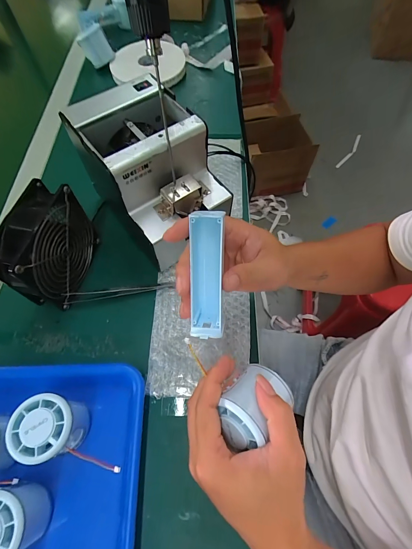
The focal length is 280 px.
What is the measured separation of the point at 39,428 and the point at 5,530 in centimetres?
7.4

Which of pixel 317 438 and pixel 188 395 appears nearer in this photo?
pixel 188 395

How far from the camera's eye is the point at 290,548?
0.635ft

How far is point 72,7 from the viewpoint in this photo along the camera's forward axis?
3.581 feet

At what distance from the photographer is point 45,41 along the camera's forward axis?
3.656ft

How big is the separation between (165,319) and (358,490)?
277 millimetres

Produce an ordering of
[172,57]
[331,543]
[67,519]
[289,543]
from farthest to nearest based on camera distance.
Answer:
[172,57] → [331,543] → [67,519] → [289,543]

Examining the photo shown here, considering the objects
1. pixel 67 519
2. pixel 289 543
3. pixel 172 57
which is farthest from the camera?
pixel 172 57

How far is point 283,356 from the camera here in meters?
0.49

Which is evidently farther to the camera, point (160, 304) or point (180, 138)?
point (160, 304)

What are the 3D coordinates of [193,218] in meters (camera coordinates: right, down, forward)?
(-0.009, -0.041, 0.208)

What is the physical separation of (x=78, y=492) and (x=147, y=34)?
1.464 feet

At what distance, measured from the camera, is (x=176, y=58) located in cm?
66.3

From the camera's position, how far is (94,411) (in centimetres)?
32.4

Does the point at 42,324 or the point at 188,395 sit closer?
the point at 188,395

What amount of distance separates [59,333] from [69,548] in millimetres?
218

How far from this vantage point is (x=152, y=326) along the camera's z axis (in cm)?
36.1

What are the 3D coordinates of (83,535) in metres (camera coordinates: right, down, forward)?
(-0.122, 0.261, 0.284)

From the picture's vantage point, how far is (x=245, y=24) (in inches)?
45.87

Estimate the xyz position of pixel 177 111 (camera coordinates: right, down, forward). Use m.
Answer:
(-0.035, -0.202, 0.351)

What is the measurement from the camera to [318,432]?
367mm

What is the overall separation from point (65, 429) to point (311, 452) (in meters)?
0.31

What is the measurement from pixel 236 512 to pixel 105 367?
7.55 inches
